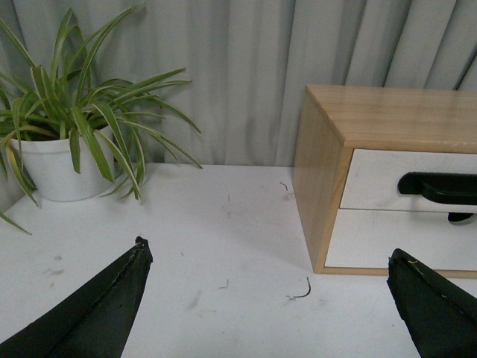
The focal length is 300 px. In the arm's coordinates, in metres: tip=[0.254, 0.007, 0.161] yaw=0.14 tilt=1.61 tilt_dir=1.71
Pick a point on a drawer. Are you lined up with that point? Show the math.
Drawer: at (377, 180)
Going straight down, the gripper lands: below the image
Offset right in the image ≈ 0.156 m
Offset up in the image ≈ 0.227 m
Image right, in the arm's axes = (cos(yaw), sin(yaw)) = (cos(0.14), sin(0.14)) = (0.990, 0.140)
Image up, in the arm's axes = (-sin(yaw), cos(yaw)) = (-0.140, 0.990)
Move = offset right * image right + offset up * image up = 0.156 * (0.990, 0.140) + 0.227 * (-0.140, 0.990) = (0.123, 0.247) m
Goal = tip + move = (0.254, 0.007) + (0.123, 0.247) = (0.377, 0.254) m
Distance to move = sqrt(0.123^2 + 0.247^2) = 0.276 m
Lined up (within 0.02 m)? 0.276 >= 0.02, so no
